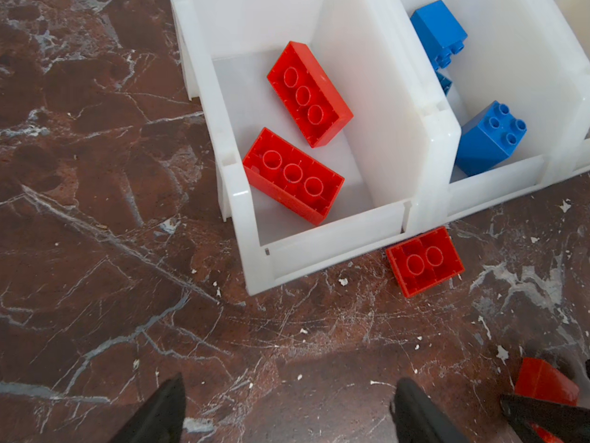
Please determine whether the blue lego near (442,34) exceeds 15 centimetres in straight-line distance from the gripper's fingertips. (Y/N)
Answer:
Y
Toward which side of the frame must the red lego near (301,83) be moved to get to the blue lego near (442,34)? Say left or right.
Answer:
right
